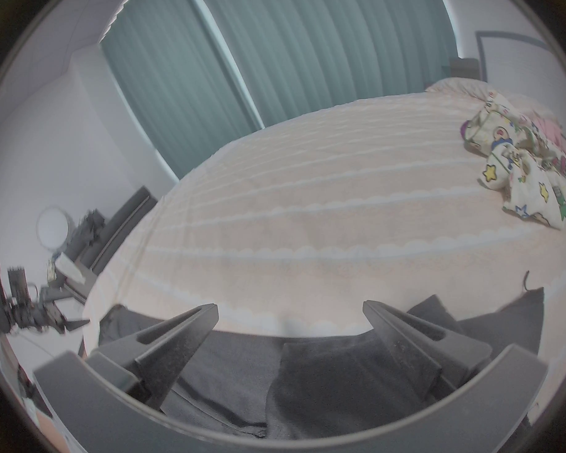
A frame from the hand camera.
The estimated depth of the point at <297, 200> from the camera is 9.8 in.
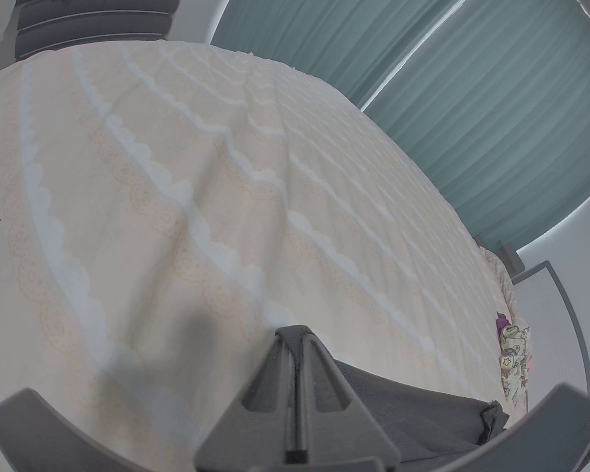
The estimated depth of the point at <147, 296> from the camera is 3.1 in.
